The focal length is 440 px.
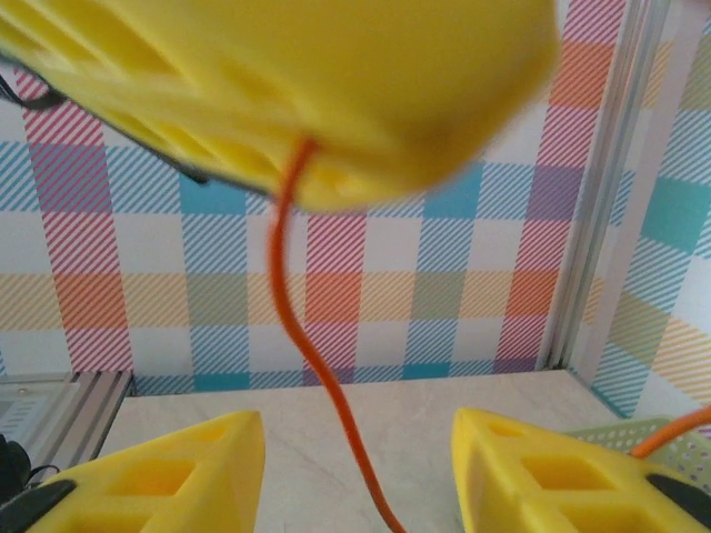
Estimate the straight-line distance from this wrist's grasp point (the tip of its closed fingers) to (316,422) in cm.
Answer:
52.4

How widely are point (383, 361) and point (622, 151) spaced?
19.58 inches

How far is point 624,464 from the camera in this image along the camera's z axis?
0.216ft

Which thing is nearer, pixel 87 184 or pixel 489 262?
pixel 87 184

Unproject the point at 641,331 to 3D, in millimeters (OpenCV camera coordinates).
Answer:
(427, 93, 634)

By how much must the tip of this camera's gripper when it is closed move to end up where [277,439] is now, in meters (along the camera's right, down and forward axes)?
(-0.094, 0.182, 0.459)

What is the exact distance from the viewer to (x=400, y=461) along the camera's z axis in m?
0.530

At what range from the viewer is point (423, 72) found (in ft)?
0.089

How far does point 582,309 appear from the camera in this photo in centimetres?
74.9

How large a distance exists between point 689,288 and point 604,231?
0.534 feet

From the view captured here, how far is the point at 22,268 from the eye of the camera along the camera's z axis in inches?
22.84

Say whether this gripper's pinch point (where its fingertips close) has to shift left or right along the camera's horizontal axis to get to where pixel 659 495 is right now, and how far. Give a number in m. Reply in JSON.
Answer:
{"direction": "right", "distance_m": 0.040}

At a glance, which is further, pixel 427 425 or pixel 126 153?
pixel 427 425

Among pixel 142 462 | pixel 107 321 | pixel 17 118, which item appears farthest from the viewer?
pixel 107 321

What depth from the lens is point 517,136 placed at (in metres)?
0.645

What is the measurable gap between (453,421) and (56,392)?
556 millimetres

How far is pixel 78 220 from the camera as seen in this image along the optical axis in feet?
1.872

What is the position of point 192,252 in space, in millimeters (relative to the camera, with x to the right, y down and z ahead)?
(-222, -22, 615)

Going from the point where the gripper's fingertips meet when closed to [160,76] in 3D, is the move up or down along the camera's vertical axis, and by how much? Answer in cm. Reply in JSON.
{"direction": "up", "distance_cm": 5.0}

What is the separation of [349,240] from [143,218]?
0.939 ft

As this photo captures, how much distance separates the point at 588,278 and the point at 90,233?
2.510ft

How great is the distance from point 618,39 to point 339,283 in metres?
0.538

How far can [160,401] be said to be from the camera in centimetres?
60.3

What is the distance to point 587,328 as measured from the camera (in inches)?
29.19

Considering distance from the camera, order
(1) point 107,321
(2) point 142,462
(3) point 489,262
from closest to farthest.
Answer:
(2) point 142,462
(1) point 107,321
(3) point 489,262

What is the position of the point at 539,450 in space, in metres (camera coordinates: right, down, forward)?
(0.031, 0.030, 0.071)

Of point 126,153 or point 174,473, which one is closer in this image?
point 174,473
